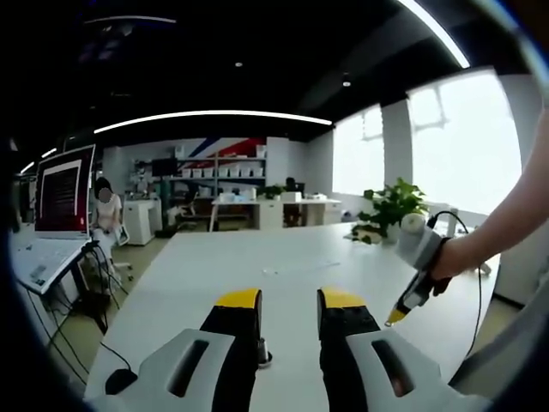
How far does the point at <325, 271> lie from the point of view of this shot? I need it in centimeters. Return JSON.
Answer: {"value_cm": 60}
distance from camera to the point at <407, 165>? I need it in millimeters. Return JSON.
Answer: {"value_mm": 2249}
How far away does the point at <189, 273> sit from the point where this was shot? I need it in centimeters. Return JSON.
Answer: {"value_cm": 53}
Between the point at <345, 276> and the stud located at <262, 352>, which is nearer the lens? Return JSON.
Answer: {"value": "stud located at <262, 352>"}
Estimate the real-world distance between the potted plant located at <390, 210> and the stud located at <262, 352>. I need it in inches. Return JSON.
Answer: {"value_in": 34}
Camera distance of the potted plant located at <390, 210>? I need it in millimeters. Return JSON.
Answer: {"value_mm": 834}
